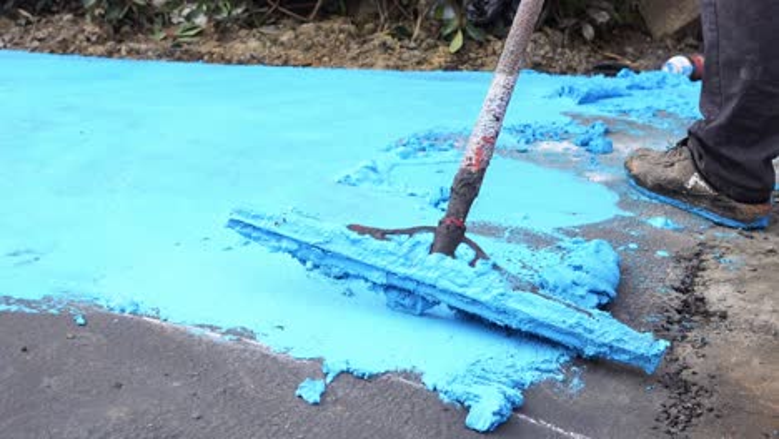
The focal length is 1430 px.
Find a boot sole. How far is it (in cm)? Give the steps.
Location: (701, 210)
Opposite edges: (628, 180), (766, 226)
Span in the image = sqrt((766 - 628)^2 + (226 - 180)^2) = 145 px
Physical span ≈ 26.5 cm
Depth = focal length * physical span / span in the image = 1430 * 26.5 / 145 = 261.3 cm
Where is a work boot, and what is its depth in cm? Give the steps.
Location: (689, 188)
Opposite edges: (628, 157), (766, 225)
Span in the image = sqrt((766 - 628)^2 + (225 - 157)^2) = 154 px
Physical span ≈ 29.1 cm
Depth = focal length * physical span / span in the image = 1430 * 29.1 / 154 = 270.2 cm
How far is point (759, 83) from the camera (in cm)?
251.6
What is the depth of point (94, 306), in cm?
221.8
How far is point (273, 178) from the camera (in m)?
2.78
